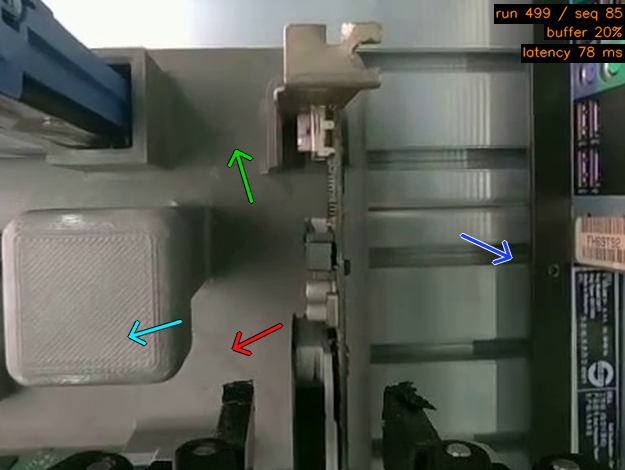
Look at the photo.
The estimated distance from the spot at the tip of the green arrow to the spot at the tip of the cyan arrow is 148 mm.
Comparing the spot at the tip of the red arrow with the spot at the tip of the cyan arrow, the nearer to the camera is the spot at the tip of the cyan arrow.
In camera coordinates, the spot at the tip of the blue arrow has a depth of 250 mm.
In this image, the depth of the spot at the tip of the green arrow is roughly 235 mm.
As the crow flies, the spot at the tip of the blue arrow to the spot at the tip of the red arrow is 119 mm.
